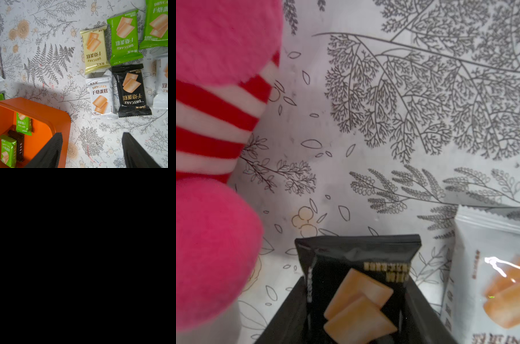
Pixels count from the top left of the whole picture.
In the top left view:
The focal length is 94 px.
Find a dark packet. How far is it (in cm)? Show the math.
Location: (19, 143)
Opposite edges: (14, 131), (23, 157)
Span in pixels = sqrt((23 - 14)^2 + (157 - 131)^2) = 28 px
Real span ≈ 7.6 cm
Depth = focal length * real span / span in pixels = 94 * 7.6 / 28 = 25.5 cm
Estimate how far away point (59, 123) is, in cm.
18.6
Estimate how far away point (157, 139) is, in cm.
16.9
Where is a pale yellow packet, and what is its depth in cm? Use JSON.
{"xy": [94, 49], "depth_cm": 18.0}
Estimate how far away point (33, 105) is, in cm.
22.7
